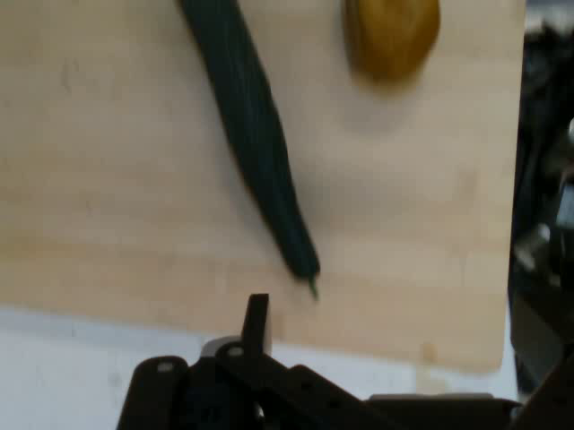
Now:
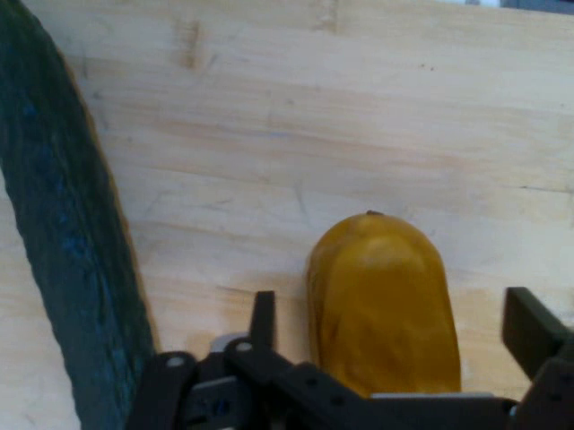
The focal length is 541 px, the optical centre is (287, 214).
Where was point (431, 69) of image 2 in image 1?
out of view
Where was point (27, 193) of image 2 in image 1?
out of view
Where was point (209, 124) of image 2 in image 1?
out of view
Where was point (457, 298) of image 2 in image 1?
[444, 14]
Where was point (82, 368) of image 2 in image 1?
[214, 43]
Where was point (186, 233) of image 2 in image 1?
out of view
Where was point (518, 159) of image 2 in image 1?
out of view
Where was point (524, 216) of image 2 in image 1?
out of view
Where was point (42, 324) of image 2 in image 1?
[178, 54]
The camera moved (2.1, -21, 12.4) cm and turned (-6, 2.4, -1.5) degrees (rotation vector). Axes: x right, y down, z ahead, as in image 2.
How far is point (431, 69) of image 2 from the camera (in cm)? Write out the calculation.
Same point in image 1: out of view, so can't triangulate
Estimated depth ≈ 25.2 cm
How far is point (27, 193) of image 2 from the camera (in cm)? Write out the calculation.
Same point in image 1: out of view, so can't triangulate
Estimated depth ≈ 22.4 cm
